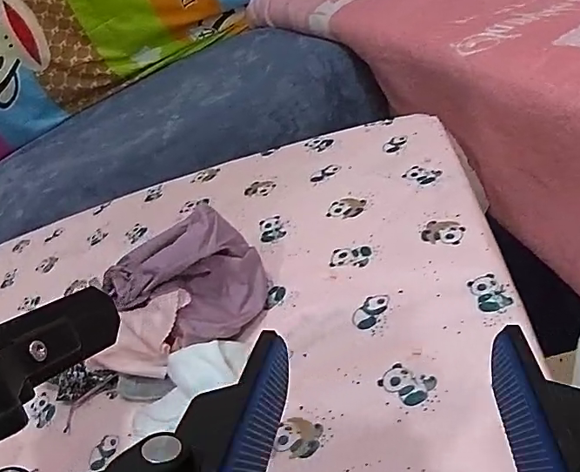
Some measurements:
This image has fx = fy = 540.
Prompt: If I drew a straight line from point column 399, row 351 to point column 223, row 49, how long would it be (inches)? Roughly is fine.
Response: 36 in

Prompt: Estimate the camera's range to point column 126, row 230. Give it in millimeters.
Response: 593 mm

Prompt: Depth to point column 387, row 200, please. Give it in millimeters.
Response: 465 mm

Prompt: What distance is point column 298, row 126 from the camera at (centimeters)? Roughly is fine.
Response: 85 cm

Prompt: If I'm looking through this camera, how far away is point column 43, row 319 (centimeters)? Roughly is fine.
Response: 14 cm

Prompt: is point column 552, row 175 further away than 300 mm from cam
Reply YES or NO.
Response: YES

